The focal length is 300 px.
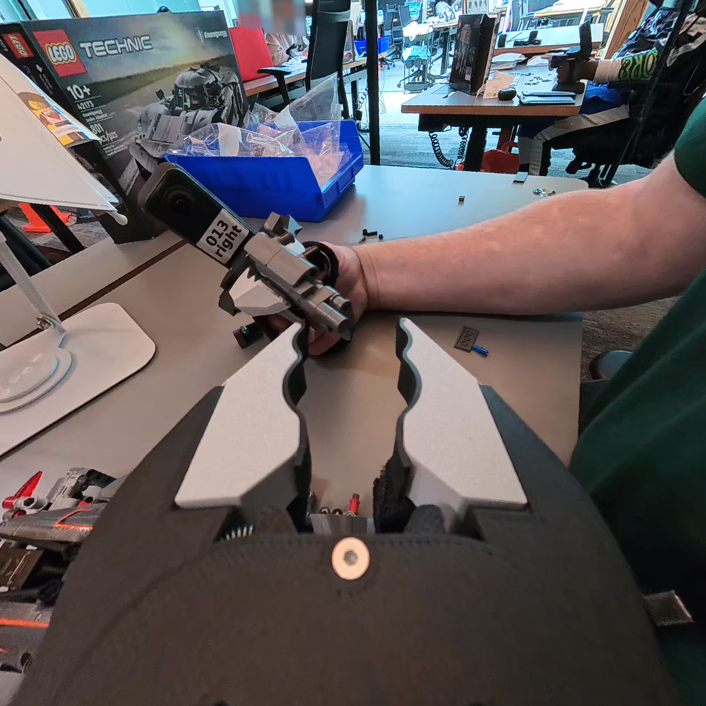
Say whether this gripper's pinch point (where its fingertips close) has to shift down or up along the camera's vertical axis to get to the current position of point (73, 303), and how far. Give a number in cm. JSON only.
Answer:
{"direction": "up", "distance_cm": 5.3}

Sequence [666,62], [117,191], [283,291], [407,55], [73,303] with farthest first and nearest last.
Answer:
[407,55] > [666,62] > [117,191] > [73,303] > [283,291]

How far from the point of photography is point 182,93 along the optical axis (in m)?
0.52

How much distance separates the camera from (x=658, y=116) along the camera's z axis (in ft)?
4.48

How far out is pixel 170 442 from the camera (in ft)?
0.24

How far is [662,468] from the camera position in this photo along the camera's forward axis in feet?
0.46

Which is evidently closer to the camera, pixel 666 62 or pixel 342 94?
pixel 666 62

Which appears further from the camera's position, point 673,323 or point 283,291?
point 673,323

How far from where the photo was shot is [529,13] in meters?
3.99

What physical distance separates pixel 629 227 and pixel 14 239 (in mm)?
1480

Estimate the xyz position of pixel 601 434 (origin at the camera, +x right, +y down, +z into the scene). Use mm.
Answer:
(166, 55, 199)

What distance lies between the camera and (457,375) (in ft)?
0.32

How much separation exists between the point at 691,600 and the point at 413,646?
152mm

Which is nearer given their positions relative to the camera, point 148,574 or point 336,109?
point 148,574

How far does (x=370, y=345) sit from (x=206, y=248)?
0.18 m

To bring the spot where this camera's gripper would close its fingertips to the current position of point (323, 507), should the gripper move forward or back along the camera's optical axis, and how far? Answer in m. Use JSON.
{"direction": "forward", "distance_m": 0.051}

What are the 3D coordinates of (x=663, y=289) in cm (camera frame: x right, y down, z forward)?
(25.4, -5.2, 24.3)

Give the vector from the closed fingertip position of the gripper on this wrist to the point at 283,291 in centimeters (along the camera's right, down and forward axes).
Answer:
(-3.6, -1.7, 0.2)

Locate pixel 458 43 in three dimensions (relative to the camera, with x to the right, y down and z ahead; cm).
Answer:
(52.7, -154.2, 147.7)

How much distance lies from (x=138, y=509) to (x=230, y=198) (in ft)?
1.93

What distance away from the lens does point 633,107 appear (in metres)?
1.36

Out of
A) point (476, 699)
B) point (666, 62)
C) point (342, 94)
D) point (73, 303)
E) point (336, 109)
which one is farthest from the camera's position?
point (342, 94)

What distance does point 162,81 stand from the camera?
48.7cm

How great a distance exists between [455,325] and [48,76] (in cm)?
58.3

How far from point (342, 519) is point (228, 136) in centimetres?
57.0

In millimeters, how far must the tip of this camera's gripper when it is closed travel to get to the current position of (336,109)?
566

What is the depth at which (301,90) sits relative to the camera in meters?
2.26
